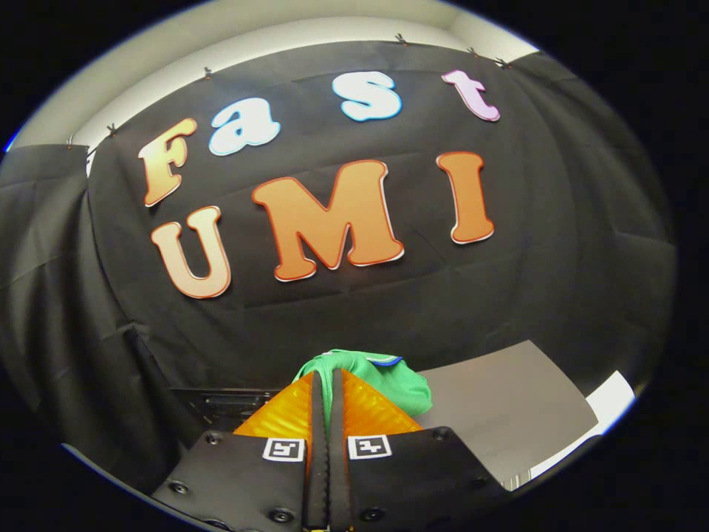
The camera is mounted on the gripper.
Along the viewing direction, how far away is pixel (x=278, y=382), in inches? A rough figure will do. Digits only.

30

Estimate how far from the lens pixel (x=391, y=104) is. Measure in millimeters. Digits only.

552

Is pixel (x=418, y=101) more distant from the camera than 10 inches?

Yes.

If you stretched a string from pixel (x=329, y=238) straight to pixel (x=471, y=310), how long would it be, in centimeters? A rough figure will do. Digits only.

54

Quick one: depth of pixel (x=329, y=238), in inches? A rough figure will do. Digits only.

25

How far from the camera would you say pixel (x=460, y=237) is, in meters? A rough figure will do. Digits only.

0.67

